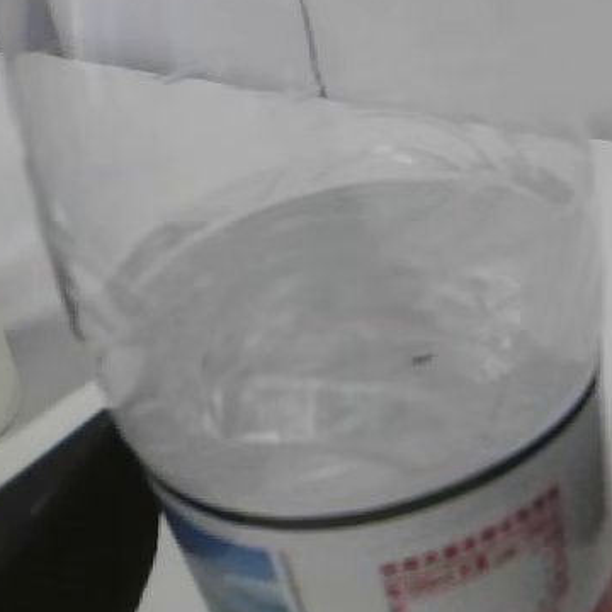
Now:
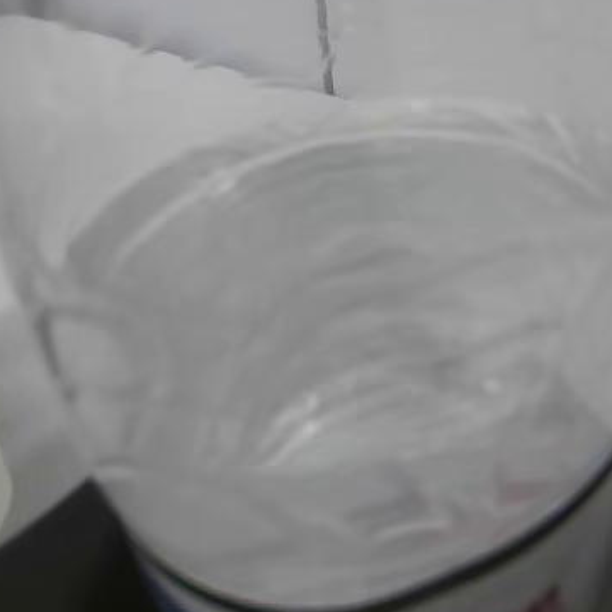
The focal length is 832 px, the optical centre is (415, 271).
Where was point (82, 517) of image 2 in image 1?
on the gripper
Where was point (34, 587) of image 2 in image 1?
on the gripper
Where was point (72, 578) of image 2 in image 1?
on the gripper
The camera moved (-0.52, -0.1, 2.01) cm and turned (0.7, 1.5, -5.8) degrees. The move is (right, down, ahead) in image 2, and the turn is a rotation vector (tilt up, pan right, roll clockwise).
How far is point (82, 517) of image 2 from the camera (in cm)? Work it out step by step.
Same point in image 1: it moves with the camera, so can't triangulate
Depth: about 8.5 cm
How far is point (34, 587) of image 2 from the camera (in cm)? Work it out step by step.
Same point in image 1: it moves with the camera, so can't triangulate
Depth: about 7.3 cm
